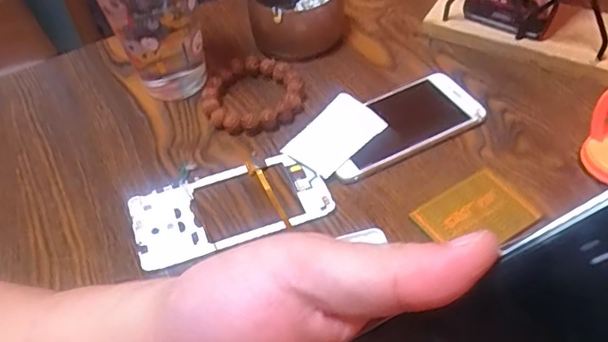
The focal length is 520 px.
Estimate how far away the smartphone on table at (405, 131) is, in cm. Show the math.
Opposite edges: (336, 175), (484, 107)
True span ≈ 13.2 cm
Apparent span = √((484 - 336)² + (175 - 107)²) = 163 px
Depth = focal length · true span / apparent span = 520 · 13.2 / 163 = 42.1 cm
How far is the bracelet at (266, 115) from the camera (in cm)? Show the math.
Opposite edges: (201, 96), (306, 96)
True span ≈ 9.0 cm
Apparent span = 306 - 201 = 105 px
Depth = focal length · true span / apparent span = 520 · 9.0 / 105 = 44.6 cm
